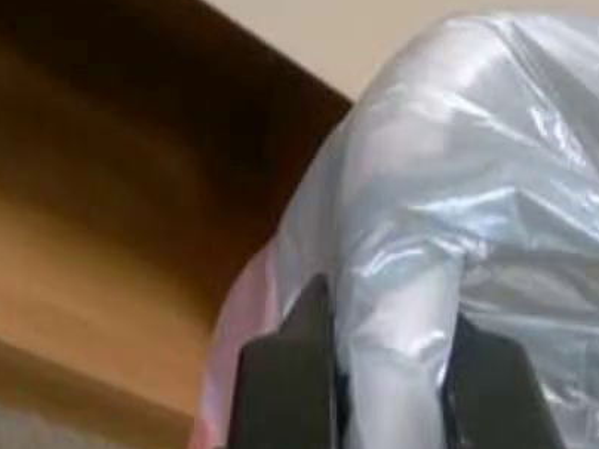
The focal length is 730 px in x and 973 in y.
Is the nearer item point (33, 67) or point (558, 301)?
point (558, 301)

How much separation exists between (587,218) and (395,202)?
0.05 meters

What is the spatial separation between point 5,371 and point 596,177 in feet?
1.23

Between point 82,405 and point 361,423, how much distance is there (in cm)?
38.1

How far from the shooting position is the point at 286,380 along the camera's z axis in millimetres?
110

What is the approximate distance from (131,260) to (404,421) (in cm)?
41.1

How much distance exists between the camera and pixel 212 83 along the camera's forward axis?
0.65 m

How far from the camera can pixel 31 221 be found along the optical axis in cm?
46.3

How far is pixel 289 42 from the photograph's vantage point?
1.017 feet

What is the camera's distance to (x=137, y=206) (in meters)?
0.52

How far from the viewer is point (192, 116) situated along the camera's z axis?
0.61 meters

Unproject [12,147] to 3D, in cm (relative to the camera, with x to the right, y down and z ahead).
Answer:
(-18.9, -3.7, 48.1)

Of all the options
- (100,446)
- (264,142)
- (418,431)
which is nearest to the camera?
(418,431)

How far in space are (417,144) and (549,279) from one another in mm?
40

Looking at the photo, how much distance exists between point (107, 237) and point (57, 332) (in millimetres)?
74

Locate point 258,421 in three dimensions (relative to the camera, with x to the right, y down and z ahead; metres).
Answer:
(-0.006, 0.022, 0.104)

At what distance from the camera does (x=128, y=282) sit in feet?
1.59

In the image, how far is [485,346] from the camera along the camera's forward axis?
0.379 feet

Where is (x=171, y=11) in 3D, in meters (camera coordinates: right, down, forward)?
(-0.112, -0.139, 0.647)

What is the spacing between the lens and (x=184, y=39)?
2.156 ft

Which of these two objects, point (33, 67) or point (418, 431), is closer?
point (418, 431)

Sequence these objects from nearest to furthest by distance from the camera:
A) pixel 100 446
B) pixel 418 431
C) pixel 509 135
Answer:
1. pixel 418 431
2. pixel 509 135
3. pixel 100 446

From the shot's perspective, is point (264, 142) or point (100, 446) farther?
point (264, 142)
